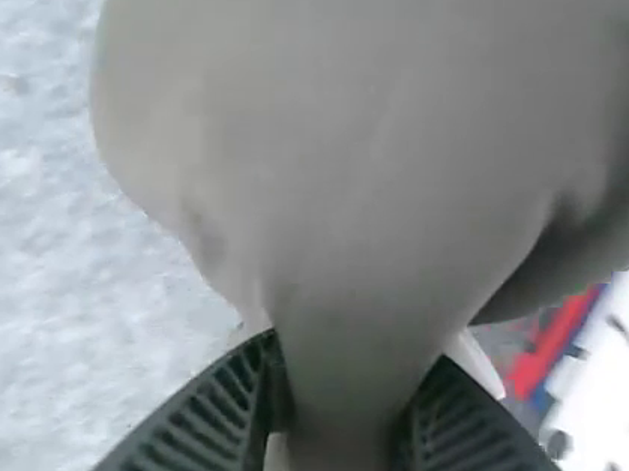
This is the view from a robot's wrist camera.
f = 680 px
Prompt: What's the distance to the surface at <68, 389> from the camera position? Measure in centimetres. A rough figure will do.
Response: 29 cm

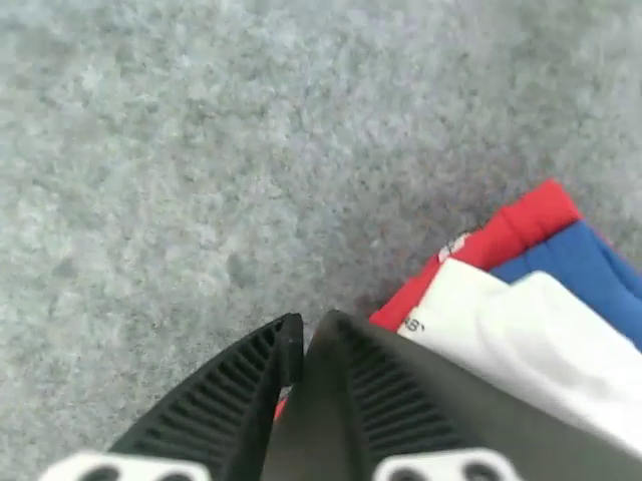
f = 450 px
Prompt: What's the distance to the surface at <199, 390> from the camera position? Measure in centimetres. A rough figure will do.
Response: 9 cm

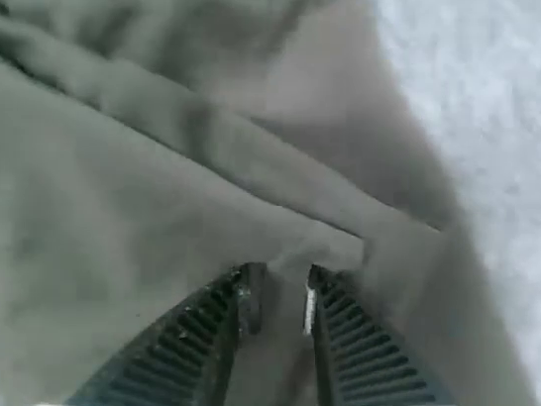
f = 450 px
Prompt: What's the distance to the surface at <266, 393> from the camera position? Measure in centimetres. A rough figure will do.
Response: 13 cm

